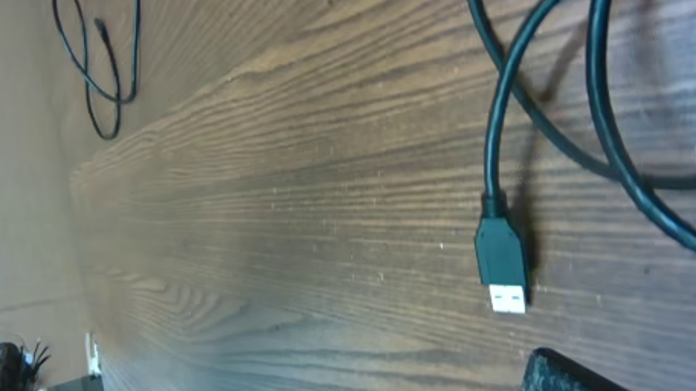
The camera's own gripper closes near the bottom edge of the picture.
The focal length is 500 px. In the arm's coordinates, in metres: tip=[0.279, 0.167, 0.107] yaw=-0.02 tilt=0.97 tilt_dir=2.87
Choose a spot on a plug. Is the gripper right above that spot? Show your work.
Plug: at (501, 261)
Spot straight below the gripper: (581, 250)
Gap right in the image: about -0.020 m
Gap up in the image: about -0.006 m
Image right, in the arm's axes = (cos(yaw), sin(yaw)) = (cos(-0.02), sin(-0.02)) = (1.000, -0.020)
Image up, in the arm's axes = (-sin(yaw), cos(yaw)) = (0.020, 1.000)
Move = gap right * image right + gap up * image up = -0.020 * (1.000, -0.020) + (-0.006) * (0.020, 1.000) = (-0.020, -0.006) m
New position = tip + move = (0.279, 0.167) + (-0.020, -0.006) = (0.259, 0.161) m
Length of the move = sqrt((-0.020)^2 + (-0.006)^2) = 0.021 m
Lined up (within 0.02 m)? 0.021 >= 0.02, so no
